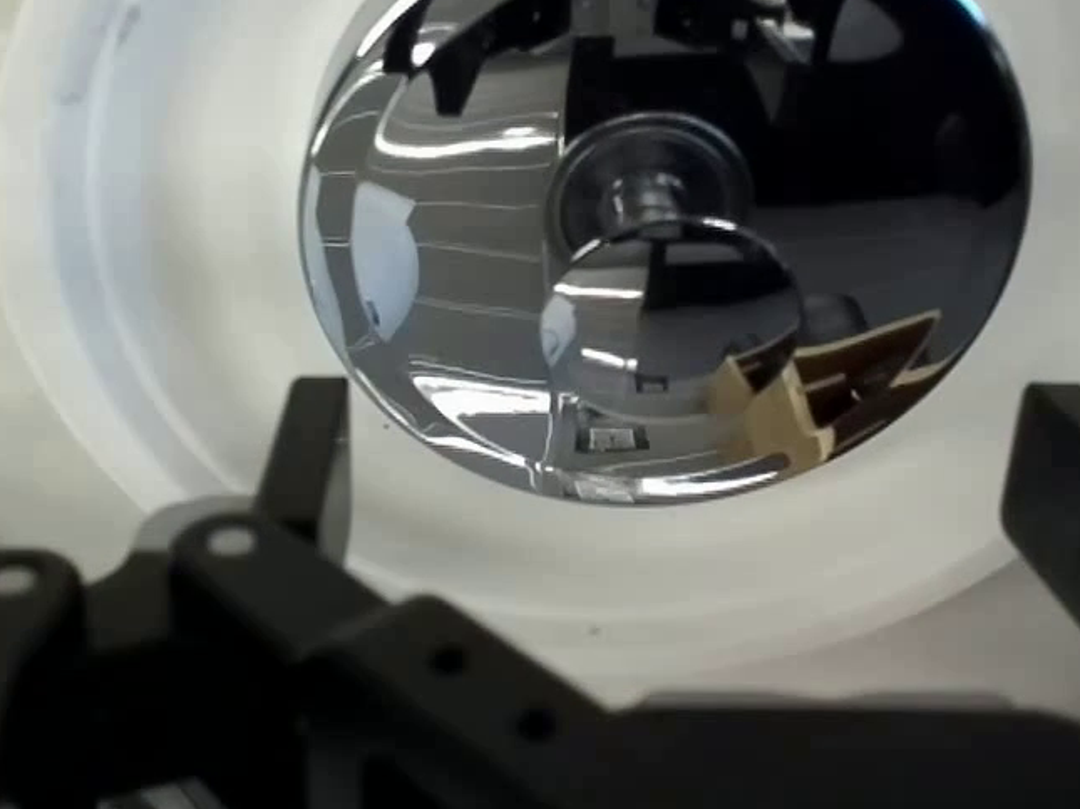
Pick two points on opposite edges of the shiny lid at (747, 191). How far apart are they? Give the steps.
True span ≈ 11.8 cm
Edge pixels: (301, 217), (1031, 176)
Span in pixels = √((1031 − 301)² + (217 − 176)²) = 731 px
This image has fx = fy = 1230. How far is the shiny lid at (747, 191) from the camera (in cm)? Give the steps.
Depth = focal length × true span ÷ span in pixels = 1230 × 11.8 ÷ 731 = 19.9 cm
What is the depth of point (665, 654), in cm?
27.6
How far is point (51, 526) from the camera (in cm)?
28.5
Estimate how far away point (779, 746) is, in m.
0.09
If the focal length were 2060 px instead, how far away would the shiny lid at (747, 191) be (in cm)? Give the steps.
Depth = focal length × true span ÷ span in pixels = 2060 × 11.8 ÷ 731 = 33.3 cm
